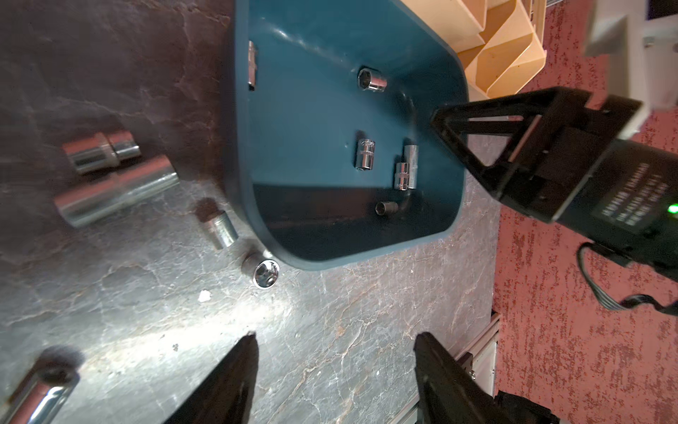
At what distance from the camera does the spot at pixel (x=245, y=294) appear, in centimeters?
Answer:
17.5 cm
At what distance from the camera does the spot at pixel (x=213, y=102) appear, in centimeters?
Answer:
15.2 cm
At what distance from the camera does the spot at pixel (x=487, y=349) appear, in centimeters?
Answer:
58.9 cm
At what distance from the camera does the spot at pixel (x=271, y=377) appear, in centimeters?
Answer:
19.5 cm
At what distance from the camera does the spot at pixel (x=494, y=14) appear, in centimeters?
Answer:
25.4 cm
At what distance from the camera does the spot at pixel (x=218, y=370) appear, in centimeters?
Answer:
7.4 cm
